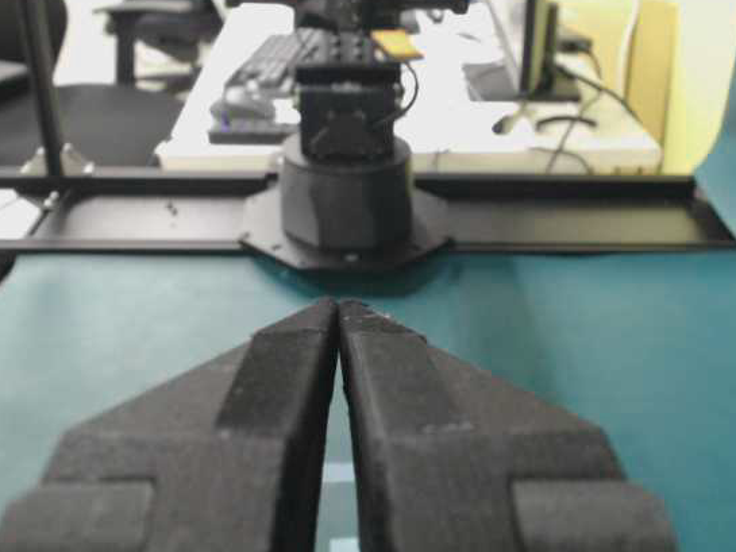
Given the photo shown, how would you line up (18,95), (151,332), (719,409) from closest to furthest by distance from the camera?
1. (719,409)
2. (151,332)
3. (18,95)

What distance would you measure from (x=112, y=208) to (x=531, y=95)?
0.601 m

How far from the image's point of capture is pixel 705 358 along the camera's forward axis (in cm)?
58.3

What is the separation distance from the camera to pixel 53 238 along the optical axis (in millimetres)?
717

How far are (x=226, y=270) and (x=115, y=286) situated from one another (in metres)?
0.084

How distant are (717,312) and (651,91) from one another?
1120 mm

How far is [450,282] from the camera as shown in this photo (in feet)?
2.139

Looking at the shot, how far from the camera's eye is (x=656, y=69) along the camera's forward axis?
5.374 ft

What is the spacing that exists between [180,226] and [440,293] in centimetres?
25.0

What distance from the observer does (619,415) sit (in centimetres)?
52.1

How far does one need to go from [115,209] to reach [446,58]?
0.700 metres

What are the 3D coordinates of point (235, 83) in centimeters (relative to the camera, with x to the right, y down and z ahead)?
(-17.0, -24.8, 113.2)

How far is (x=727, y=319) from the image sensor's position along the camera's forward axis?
630 mm

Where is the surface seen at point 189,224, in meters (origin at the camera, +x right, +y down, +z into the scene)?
(-0.154, -0.044, 0.757)

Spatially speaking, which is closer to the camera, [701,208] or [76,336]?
[76,336]

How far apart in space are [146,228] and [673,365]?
43.7 centimetres

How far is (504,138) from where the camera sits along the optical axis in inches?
40.64

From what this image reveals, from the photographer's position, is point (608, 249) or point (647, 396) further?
point (608, 249)

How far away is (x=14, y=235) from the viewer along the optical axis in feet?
2.448

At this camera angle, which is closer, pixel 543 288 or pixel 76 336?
pixel 76 336

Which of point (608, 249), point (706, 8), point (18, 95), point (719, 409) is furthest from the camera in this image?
point (18, 95)

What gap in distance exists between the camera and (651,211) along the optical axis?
2.577 feet

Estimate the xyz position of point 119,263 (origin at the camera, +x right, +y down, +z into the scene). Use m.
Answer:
(-0.192, -0.009, 0.677)
